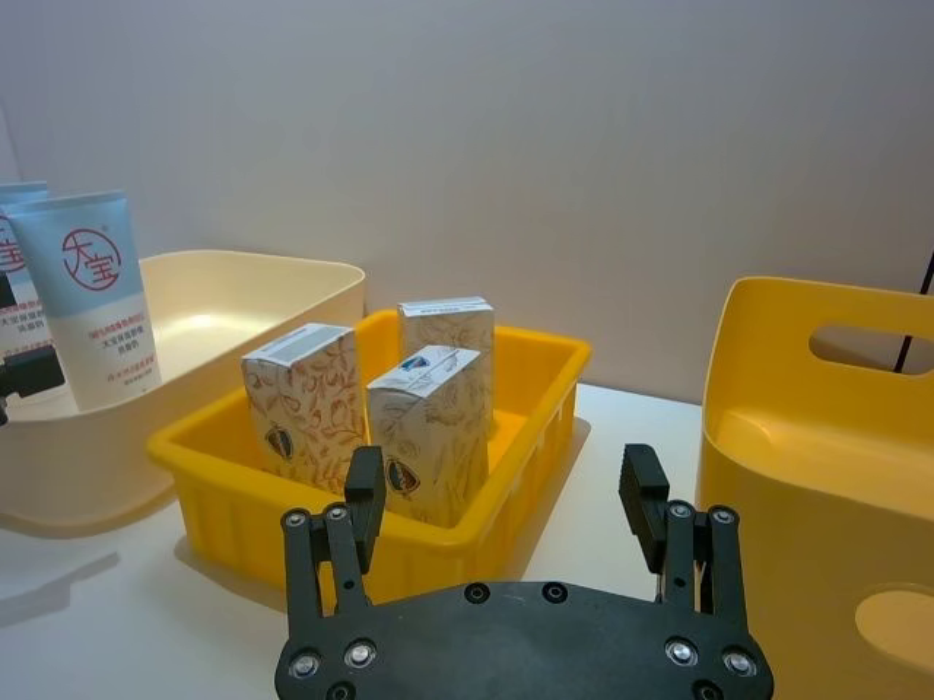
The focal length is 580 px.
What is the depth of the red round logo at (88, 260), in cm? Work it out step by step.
True size ≈ 3.2 cm
Endpoints: (72, 277), (110, 239)
Apparent size = sqrt((110 - 72)^2 + (277 - 239)^2) = 54 px
Distance = focal length * true size / apparent size = 580 * 3.2 / 54 = 34.4 cm
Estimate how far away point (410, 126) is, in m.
0.505
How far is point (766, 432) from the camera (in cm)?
44.7
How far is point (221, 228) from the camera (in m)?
0.639
